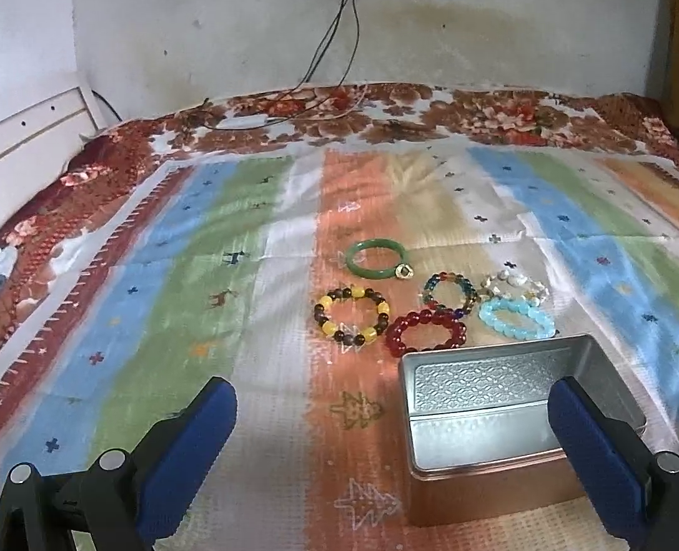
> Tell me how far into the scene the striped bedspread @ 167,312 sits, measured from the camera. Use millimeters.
400 mm
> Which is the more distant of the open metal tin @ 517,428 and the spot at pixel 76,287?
The spot at pixel 76,287
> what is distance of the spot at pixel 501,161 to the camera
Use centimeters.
73.9 cm
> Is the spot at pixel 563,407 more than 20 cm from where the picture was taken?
No
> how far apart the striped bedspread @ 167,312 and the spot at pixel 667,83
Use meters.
1.582 m
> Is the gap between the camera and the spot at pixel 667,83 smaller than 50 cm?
No
